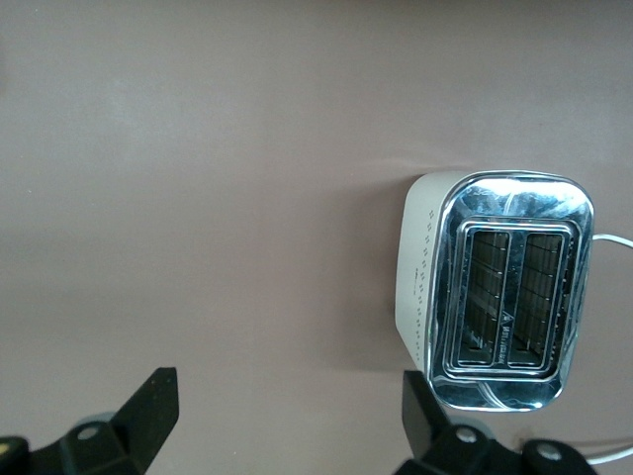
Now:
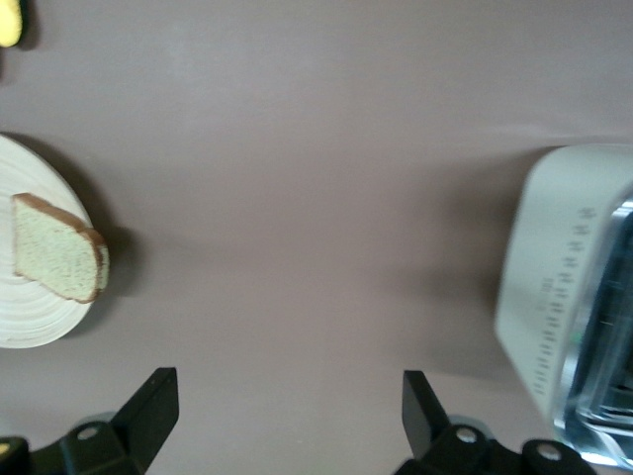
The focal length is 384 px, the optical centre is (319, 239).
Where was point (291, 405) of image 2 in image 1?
[225, 416]
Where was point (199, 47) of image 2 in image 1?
[136, 98]
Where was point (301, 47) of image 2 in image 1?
[223, 100]
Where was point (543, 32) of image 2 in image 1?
[405, 91]
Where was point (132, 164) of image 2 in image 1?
[72, 197]
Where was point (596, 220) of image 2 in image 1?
[435, 217]
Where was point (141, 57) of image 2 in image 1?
[85, 106]
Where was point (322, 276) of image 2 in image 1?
[248, 289]
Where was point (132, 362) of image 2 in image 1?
[65, 389]
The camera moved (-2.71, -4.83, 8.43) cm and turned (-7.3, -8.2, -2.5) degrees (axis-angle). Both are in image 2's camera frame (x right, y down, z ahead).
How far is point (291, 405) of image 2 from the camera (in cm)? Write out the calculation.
Same point in image 1: (225, 416)
Lens distortion: small
Corrected for the turn = (225, 416) rotated by (7.3, 8.2, 2.5) degrees = (279, 353)
Disparity in y = 353 - 405 = -52 px
Pixels from centre = 353 - 239 = 114 px
Depth = (focal length * move down - pixels from centre * move ahead) / disparity = (384 * (-4.83) - 114 * 8.43) / (-52) = (-1854.72 - 961.02) / (-52) = -2815.74 / (-52) = 54.1 cm
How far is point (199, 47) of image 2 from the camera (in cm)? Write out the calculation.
Same point in image 1: (136, 98)
Lens distortion: small
Corrected for the turn = (136, 98) rotated by (7.3, 8.2, 2.5) degrees = (199, 42)
Disparity in y = 42 - 47 = -5 px, too small to triangulate
Estimated depth ≈ 42.4 cm
